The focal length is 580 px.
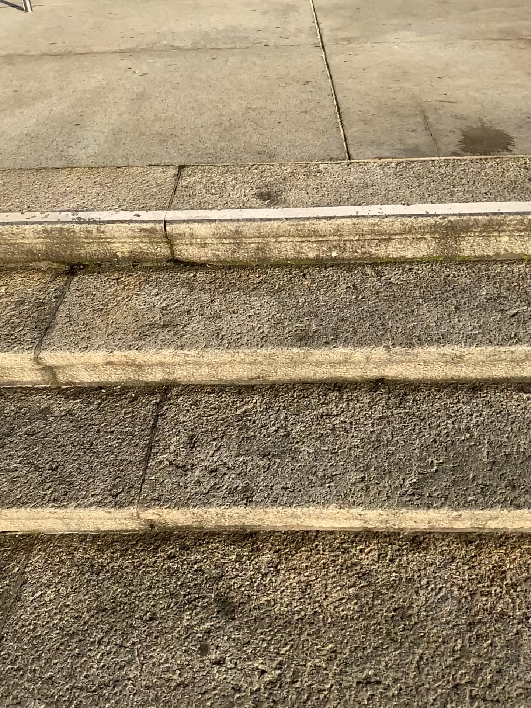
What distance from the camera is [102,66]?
2684mm

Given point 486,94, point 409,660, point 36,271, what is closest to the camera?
point 409,660

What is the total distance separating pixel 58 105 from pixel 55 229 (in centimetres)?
104

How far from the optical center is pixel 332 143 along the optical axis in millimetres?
1790

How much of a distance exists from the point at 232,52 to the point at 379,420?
7.27 ft

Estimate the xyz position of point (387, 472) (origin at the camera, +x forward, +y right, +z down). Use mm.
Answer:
(1158, 243, 250)

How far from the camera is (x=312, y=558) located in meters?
1.17

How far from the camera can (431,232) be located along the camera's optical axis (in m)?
1.44

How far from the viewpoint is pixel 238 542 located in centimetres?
121

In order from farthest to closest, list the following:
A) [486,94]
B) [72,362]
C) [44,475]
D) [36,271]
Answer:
[486,94]
[36,271]
[72,362]
[44,475]

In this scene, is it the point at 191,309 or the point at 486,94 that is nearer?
the point at 191,309

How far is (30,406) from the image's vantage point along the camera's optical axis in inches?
53.4

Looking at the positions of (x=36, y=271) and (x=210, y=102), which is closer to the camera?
(x=36, y=271)

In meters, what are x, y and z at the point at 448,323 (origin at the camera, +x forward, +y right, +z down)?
(1.32, 0.41, -0.05)

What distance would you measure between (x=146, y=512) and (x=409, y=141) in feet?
4.35

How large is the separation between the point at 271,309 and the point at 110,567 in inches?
25.7

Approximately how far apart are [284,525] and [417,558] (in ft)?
0.89

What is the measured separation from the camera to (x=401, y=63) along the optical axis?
2.49 m

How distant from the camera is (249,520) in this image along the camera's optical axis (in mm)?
1129

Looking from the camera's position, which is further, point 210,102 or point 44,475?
point 210,102

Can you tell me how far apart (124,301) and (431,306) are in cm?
73

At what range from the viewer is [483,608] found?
42.6 inches

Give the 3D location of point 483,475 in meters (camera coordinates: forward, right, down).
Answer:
(1.14, 0.43, 0.25)
